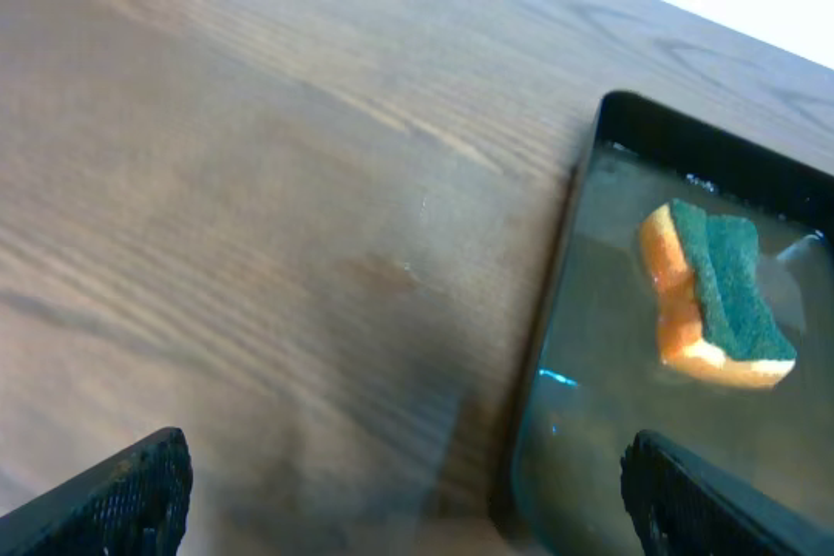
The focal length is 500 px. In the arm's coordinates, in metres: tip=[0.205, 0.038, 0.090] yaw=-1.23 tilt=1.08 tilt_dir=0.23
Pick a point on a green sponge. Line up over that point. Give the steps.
Green sponge: at (718, 238)
Where the gripper would land: (344, 533)
Offset right in the image: about 0.178 m
Offset up in the image: about 0.141 m
Image right, in the arm's axes = (cos(yaw), sin(yaw)) = (cos(-1.23), sin(-1.23)) = (0.334, -0.942)
Image up, in the arm's axes = (-sin(yaw), cos(yaw)) = (0.942, 0.334)
Move = offset right * image right + offset up * image up = 0.178 * (0.334, -0.942) + 0.141 * (0.942, 0.334) = (0.192, -0.121) m
New position = tip + move = (0.205, 0.038) + (0.192, -0.121) = (0.397, -0.083) m
Length of the move = sqrt(0.192^2 + (-0.121)^2) = 0.227 m
Lined up before moving (within 0.02 m)? 0.227 >= 0.02, so no
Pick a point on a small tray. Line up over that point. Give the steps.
Small tray: at (800, 437)
Where the gripper would land: (344, 533)
Offset right in the image: about 0.210 m
Offset up in the image: about 0.048 m
Image right, in the arm's axes = (cos(yaw), sin(yaw)) = (cos(-1.23), sin(-1.23)) = (0.334, -0.942)
Image up, in the arm's axes = (-sin(yaw), cos(yaw)) = (0.942, 0.334)
Move = offset right * image right + offset up * image up = 0.210 * (0.334, -0.942) + 0.048 * (0.942, 0.334) = (0.115, -0.182) m
New position = tip + move = (0.205, 0.038) + (0.115, -0.182) = (0.320, -0.144) m
Length of the move = sqrt(0.115^2 + (-0.182)^2) = 0.215 m
Lined up before moving (within 0.02 m)? 0.215 >= 0.02, so no
